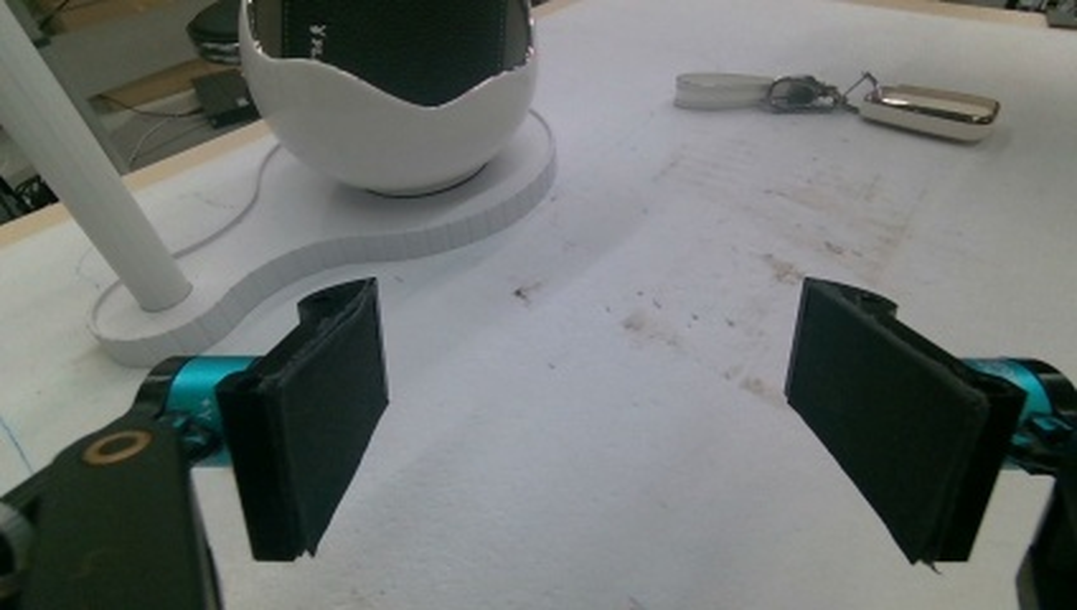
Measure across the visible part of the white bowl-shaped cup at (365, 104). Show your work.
Physical size ≈ 11.8 cm
Edges: (249, 86), (515, 129)
Apparent size = sqrt((515 - 249)^2 + (129 - 86)^2) = 269 px
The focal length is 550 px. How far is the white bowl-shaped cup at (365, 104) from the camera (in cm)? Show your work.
Distance = focal length * physical size / apparent size = 550 * 11.8 / 269 = 24.1 cm
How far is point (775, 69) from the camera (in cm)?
42.4
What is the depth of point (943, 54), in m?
0.424
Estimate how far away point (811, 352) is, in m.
0.103
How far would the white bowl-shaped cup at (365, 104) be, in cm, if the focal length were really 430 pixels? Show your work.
Distance = focal length * physical size / apparent size = 430 * 11.8 / 269 = 18.9 cm
